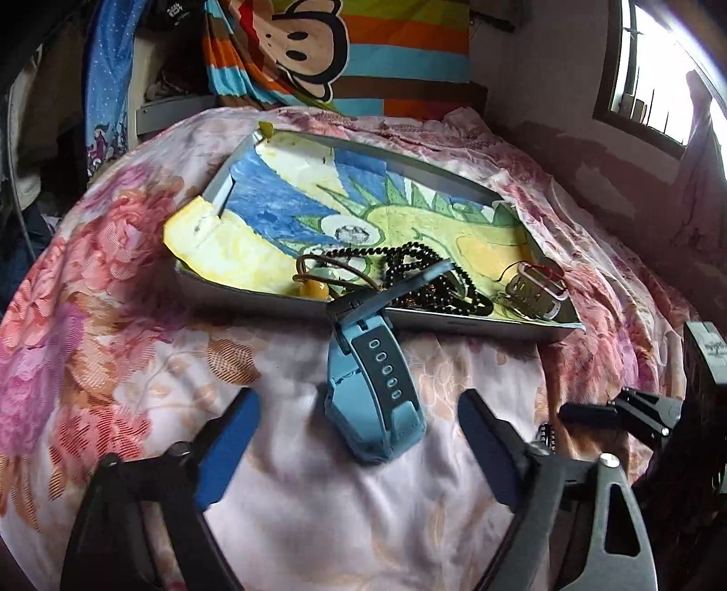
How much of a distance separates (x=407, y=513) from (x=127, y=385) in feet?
0.511

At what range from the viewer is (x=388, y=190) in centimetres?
30.4

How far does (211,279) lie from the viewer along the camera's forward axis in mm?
143

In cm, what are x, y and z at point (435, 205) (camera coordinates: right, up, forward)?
(9.5, 13.8, 32.0)

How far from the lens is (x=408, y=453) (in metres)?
0.137

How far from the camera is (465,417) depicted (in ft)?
0.323

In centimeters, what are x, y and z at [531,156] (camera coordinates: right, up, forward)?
(93.9, 87.3, 112.1)

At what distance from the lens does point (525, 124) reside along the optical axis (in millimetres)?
1101

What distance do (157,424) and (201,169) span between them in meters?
0.269

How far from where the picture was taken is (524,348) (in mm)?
224

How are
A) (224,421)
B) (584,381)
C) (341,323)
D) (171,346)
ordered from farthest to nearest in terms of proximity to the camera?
(584,381) → (171,346) → (341,323) → (224,421)

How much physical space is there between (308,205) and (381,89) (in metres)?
1.440

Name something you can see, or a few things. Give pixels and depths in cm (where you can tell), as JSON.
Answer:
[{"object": "grey tray", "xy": [459, 322], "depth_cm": 17.6}, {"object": "light blue watch", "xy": [370, 391], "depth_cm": 11.0}, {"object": "window", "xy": [654, 68]}, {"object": "yellow bead cord", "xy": [318, 287]}, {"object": "striped monkey blanket", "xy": [336, 50]}, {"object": "bedspread", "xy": [114, 296]}]

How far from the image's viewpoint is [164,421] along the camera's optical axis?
0.329 ft

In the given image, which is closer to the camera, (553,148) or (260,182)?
(260,182)

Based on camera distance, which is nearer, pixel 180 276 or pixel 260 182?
pixel 180 276

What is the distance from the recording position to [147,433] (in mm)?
91

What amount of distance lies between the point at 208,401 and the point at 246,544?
7.1 cm
